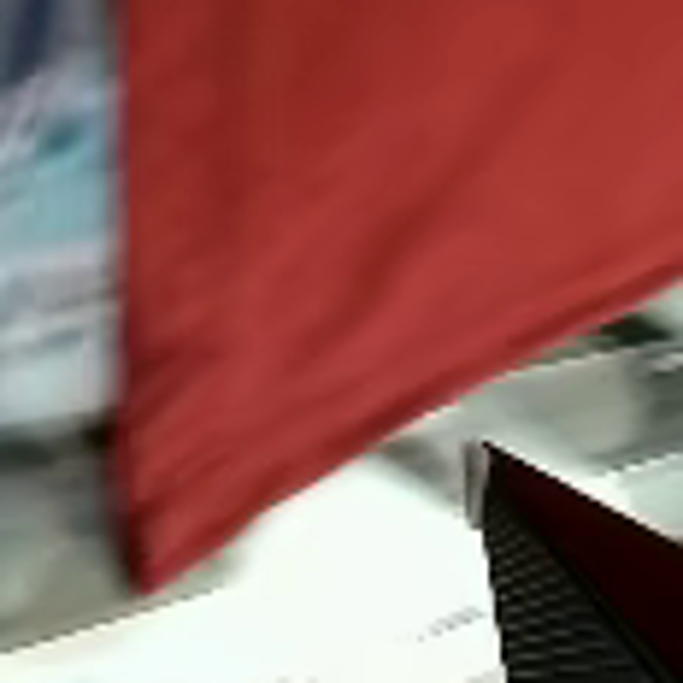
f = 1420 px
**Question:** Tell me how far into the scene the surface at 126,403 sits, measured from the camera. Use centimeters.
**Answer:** 21.5 cm

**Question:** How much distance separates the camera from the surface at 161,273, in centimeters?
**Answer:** 20.3 cm

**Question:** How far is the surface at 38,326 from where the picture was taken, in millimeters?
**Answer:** 191 mm

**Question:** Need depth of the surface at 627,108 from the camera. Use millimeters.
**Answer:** 262 mm

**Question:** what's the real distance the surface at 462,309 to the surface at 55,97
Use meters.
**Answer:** 0.114 m

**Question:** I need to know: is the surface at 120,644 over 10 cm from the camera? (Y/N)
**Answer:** Y

